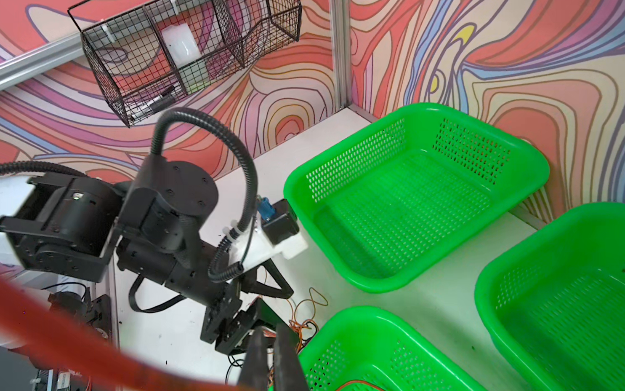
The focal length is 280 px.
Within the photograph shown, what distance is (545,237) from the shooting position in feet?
1.365

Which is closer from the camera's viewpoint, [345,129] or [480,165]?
[480,165]

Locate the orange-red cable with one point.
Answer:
(31,313)

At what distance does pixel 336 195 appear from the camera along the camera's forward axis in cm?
61.5

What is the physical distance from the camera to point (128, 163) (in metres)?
0.615

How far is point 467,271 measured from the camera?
0.499 m

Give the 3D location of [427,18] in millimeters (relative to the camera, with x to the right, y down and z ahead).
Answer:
(209, -311, 557)

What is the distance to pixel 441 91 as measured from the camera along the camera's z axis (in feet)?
1.994

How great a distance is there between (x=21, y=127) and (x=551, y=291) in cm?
92.6

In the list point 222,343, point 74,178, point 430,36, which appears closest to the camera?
point 74,178

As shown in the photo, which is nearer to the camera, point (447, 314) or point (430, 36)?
point (447, 314)

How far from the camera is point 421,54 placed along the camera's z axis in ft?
1.981

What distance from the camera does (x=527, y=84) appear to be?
1.592ft

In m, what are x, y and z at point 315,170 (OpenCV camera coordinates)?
(0.000, -0.047, 0.561)

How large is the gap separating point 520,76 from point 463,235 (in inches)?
10.09

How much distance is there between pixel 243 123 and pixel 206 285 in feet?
1.749

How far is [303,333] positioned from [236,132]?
0.498 meters

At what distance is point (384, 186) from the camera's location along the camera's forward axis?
62.0 centimetres
